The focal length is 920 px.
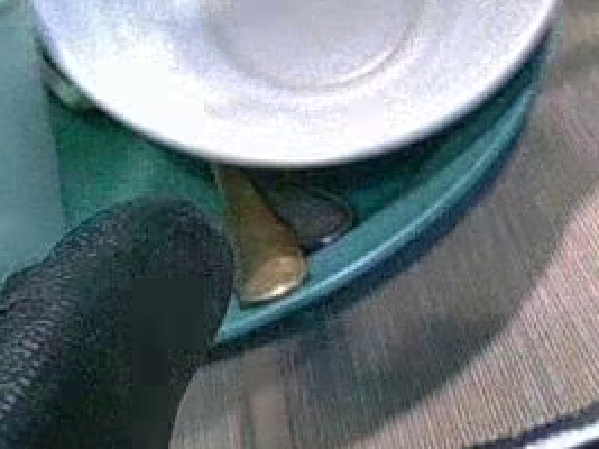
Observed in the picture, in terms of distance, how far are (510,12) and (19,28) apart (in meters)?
0.126

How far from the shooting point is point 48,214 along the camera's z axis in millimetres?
254

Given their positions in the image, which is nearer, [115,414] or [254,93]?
[115,414]

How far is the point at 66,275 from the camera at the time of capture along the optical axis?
0.077 metres

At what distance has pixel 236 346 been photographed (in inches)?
10.31

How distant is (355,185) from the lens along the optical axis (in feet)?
0.852

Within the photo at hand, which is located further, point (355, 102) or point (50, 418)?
point (355, 102)

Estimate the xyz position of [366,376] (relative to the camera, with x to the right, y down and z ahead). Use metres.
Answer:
(0.018, 0.039, 0.240)

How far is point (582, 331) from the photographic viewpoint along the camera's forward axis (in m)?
0.230

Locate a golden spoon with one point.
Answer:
(256,241)

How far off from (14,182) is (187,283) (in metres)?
0.159

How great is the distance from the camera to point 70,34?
0.246m

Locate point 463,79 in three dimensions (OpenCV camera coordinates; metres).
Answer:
(0.045, -0.040, 0.247)

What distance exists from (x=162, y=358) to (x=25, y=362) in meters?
0.018

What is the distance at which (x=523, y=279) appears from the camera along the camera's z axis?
0.807 ft

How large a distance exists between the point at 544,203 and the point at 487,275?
0.030 meters

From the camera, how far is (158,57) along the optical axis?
0.269m
